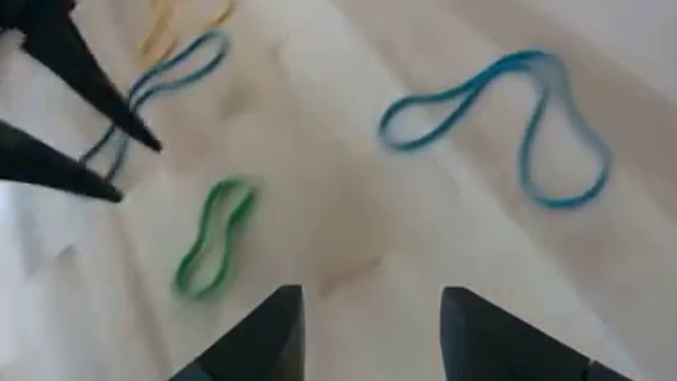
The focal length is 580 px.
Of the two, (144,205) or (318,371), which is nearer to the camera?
(318,371)

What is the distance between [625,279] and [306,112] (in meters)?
0.178

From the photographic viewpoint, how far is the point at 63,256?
1.201 ft

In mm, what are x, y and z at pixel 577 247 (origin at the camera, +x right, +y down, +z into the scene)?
(91, 22, 225)

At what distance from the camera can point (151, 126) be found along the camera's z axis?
375 mm

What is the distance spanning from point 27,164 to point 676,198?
9.95 inches

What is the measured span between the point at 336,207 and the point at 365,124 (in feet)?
0.148

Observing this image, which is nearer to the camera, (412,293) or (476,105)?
(412,293)

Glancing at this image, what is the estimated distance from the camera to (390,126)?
288 millimetres

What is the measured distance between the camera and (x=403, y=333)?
243 millimetres

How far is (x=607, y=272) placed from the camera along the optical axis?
0.711 feet

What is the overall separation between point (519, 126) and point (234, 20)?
0.679 feet

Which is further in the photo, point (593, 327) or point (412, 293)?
point (412, 293)

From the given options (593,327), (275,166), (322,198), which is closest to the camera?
(593,327)

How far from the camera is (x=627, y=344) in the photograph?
0.669ft

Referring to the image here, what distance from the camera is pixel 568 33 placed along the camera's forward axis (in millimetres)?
264

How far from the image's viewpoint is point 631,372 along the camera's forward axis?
0.200 metres

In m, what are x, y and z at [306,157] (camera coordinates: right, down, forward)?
(-0.017, -0.017, 0.305)

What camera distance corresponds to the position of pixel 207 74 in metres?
0.370

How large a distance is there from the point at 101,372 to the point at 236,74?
0.621 ft

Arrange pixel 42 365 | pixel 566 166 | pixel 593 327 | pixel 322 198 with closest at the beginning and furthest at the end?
pixel 593 327
pixel 566 166
pixel 322 198
pixel 42 365

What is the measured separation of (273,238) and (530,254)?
0.125 meters

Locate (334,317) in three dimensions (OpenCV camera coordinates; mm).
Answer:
(-2, 57, 261)
